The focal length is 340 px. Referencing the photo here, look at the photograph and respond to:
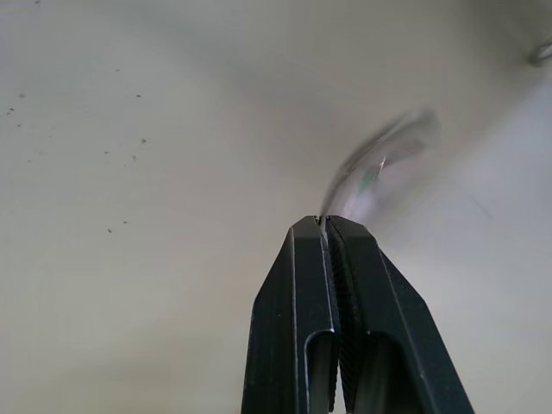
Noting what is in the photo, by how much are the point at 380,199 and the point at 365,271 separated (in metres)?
0.055

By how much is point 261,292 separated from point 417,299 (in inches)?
1.16

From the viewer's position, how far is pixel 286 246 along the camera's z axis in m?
0.076

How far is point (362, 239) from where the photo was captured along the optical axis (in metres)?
0.076

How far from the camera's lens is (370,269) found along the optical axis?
68 millimetres

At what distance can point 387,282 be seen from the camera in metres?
0.066

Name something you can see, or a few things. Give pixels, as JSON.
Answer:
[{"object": "metal spoon", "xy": [379, 159]}]

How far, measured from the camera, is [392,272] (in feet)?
0.223

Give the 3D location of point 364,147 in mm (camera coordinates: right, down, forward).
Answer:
(31, -20, 113)

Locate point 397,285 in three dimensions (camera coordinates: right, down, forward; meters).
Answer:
(0.024, 0.015, 0.066)

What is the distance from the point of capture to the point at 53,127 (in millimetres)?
109

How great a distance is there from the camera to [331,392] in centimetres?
6.3

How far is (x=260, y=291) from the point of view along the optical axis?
66 mm
